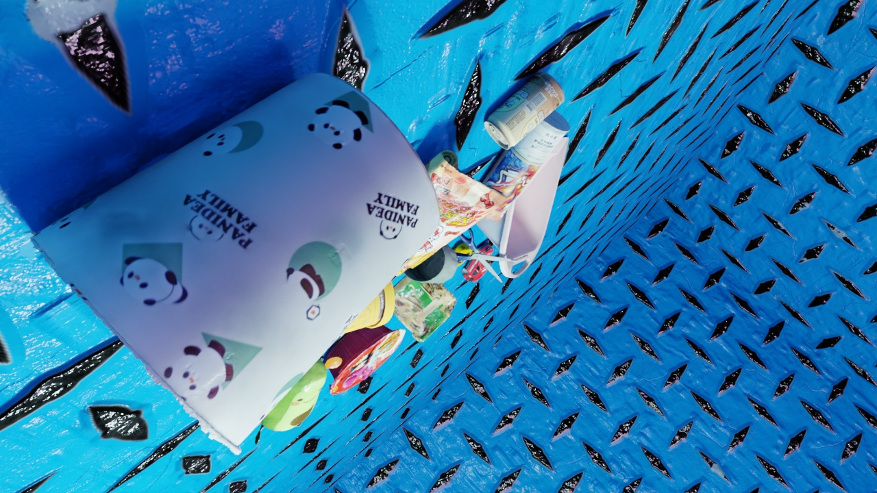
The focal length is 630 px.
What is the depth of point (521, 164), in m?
1.055
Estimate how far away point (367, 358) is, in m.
1.253
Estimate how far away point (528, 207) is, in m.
1.185
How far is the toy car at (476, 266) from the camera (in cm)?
149.0
